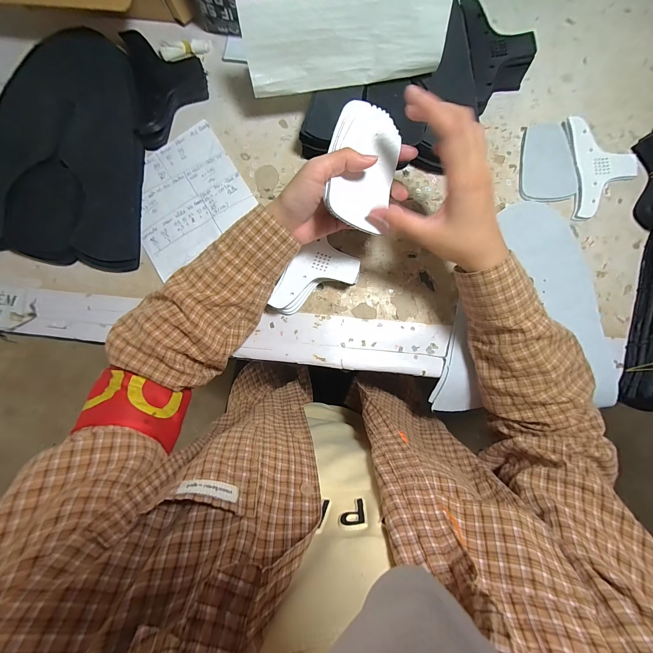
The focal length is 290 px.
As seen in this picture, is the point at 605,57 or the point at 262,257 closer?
the point at 262,257

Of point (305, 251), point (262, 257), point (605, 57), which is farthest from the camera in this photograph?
point (605, 57)

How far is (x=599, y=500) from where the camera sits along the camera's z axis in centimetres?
22.8

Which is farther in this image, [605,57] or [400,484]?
[605,57]

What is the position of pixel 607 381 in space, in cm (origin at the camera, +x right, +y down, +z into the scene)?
(33.5, 6.6, 34.9)

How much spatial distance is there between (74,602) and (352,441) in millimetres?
239

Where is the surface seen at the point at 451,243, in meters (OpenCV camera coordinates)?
(0.107, -0.071, 0.252)

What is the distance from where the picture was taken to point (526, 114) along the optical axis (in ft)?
1.226

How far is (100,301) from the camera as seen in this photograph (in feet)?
1.171

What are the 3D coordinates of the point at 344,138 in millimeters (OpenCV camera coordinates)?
(16, -170, 264)

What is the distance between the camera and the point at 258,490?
8.08 inches

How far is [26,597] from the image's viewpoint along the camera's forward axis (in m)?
0.139

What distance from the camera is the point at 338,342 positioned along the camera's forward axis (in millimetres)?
345

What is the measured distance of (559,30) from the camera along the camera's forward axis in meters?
0.379

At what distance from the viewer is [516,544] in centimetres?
18.6

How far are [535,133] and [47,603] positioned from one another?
1.922 ft

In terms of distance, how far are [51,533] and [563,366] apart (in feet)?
1.335

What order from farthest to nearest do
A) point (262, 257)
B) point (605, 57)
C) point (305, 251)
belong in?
1. point (605, 57)
2. point (305, 251)
3. point (262, 257)

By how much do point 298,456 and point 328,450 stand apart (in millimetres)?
40

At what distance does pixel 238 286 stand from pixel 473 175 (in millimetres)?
225

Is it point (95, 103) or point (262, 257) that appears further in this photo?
point (95, 103)

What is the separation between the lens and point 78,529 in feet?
0.567

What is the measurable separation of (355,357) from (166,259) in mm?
259
